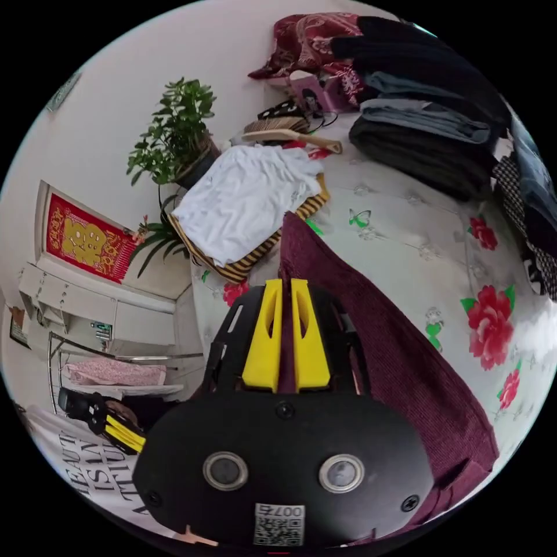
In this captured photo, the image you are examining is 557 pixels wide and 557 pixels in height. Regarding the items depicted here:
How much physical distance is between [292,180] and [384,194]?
18.2 cm

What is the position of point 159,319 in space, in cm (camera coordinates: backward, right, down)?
(-155.5, -134.2, 41.9)

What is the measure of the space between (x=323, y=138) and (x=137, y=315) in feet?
6.664

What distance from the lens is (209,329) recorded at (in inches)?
13.33

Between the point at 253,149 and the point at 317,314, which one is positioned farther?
the point at 253,149

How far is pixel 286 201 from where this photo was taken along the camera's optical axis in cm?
27.6

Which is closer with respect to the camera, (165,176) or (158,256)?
(165,176)

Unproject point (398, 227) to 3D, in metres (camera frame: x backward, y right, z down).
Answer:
(-0.222, 0.205, -0.092)

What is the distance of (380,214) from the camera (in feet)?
0.794

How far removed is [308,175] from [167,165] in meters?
0.459

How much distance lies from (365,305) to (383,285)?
0.045 meters

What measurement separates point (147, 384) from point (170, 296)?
1236mm

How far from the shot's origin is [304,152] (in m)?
0.360

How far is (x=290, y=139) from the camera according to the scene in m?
0.394

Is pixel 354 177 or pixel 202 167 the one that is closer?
pixel 354 177

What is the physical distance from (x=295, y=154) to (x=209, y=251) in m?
0.320

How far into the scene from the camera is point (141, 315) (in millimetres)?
1371

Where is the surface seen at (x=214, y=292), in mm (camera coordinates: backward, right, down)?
(-363, -145, 23)

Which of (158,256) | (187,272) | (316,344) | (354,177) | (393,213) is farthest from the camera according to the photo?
(187,272)

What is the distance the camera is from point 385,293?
0.209 metres

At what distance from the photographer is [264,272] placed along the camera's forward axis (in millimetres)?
318

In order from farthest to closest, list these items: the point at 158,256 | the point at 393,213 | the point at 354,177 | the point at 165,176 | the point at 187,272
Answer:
the point at 187,272, the point at 158,256, the point at 165,176, the point at 354,177, the point at 393,213

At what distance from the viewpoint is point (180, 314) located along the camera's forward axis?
5.422 ft
